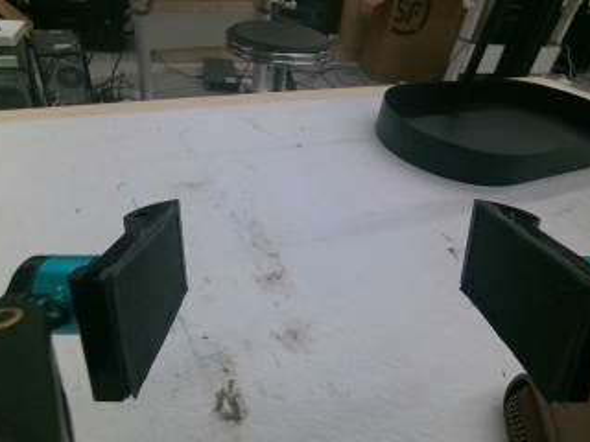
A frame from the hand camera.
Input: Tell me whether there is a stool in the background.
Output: Yes, there is a stool.
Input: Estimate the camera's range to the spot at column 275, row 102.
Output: 41.6 centimeters
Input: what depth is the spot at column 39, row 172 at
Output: 26.8 centimeters
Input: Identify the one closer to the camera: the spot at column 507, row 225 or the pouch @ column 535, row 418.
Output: the spot at column 507, row 225
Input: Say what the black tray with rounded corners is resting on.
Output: The black tray is on the white tabletop.
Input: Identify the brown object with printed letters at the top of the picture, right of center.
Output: It is a cardboard box with the letters SF on it.
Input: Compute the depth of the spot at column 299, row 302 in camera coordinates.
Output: 20.5 centimeters
